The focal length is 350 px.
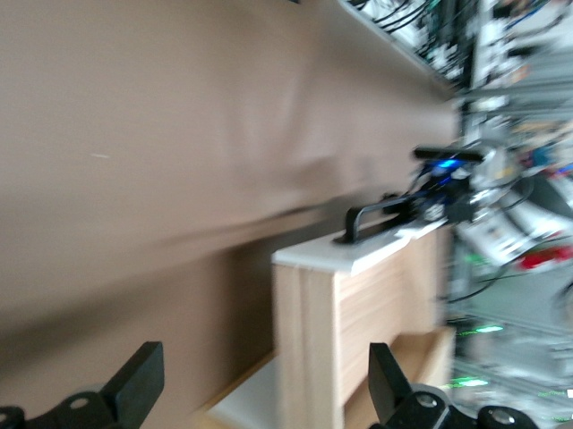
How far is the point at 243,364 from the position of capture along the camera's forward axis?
0.463 metres

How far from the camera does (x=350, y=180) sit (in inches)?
26.16

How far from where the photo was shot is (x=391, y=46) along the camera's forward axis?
774mm

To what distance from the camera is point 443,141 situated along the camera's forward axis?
1.245 meters

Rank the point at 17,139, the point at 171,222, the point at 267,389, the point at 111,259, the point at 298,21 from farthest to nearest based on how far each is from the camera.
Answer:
1. the point at 298,21
2. the point at 267,389
3. the point at 171,222
4. the point at 111,259
5. the point at 17,139

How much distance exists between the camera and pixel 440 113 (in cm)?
118.4

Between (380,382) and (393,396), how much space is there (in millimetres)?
14

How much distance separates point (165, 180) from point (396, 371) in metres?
0.286

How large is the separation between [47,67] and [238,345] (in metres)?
0.359

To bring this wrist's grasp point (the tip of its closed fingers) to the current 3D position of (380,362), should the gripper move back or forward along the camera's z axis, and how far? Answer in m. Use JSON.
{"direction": "back", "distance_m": 0.034}

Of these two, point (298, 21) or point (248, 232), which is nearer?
point (248, 232)

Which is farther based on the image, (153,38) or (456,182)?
(456,182)

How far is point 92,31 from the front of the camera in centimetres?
27.5

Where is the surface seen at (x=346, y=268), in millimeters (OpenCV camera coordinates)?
(45, 40, 273)

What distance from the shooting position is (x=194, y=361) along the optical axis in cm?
39.2

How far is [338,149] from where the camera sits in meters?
0.617

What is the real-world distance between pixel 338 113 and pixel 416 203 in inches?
9.01

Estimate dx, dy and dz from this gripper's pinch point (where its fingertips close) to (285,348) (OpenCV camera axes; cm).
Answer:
(0.7, 5.5, 14.9)

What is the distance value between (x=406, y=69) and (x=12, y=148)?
857 mm

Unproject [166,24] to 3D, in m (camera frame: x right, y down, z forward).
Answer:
(-0.117, -0.184, 0.326)

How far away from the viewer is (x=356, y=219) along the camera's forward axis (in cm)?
35.3

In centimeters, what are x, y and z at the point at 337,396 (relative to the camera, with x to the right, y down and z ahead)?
(4.1, 14.9, 28.8)

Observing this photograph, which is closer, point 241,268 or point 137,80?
point 137,80

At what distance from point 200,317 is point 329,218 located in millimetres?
301

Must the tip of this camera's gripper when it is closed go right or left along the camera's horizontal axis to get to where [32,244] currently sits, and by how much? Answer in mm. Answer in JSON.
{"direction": "left", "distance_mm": 180}

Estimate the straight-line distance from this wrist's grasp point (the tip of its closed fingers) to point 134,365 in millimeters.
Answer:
61

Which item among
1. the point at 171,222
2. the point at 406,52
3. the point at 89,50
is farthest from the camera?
the point at 406,52
